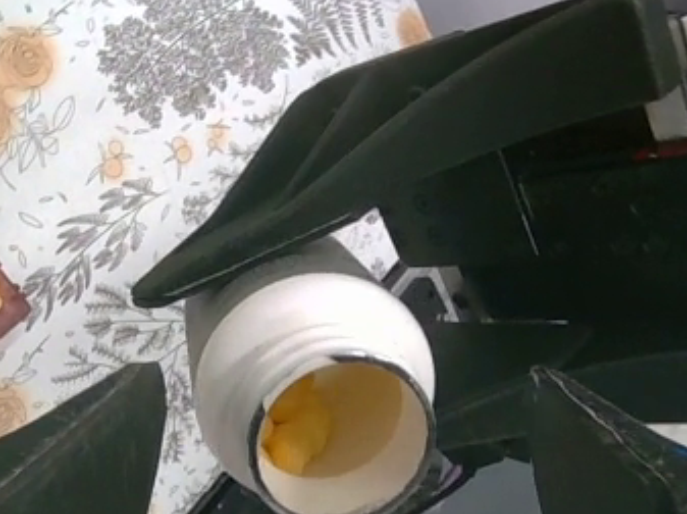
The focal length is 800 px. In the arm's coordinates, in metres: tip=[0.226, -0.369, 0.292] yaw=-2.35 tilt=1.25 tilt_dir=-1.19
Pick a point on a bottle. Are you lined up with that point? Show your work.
Bottle: pixel (310, 311)
Where the gripper would land if lowered straight down: (331, 386)
Gap right in the image ≈ -0.004 m
Gap up in the image ≈ 0.014 m
Image right, in the arm's axes = (cos(yaw), sin(yaw)) = (cos(-2.35), sin(-2.35)) = (-0.703, -0.711)
Image up, in the arm's axes = (-sin(yaw), cos(yaw)) = (0.711, -0.703)
Move = gap right * image right + gap up * image up = -0.004 * (-0.703, -0.711) + 0.014 * (0.711, -0.703) = (0.013, -0.007) m
Target = tip + move = (0.226, -0.369) + (0.013, -0.007) = (0.239, -0.376) m
Distance to move = sqrt(0.013^2 + (-0.007)^2) = 0.015 m
Lined up (within 0.02 m)? 0.015 < 0.02, so yes
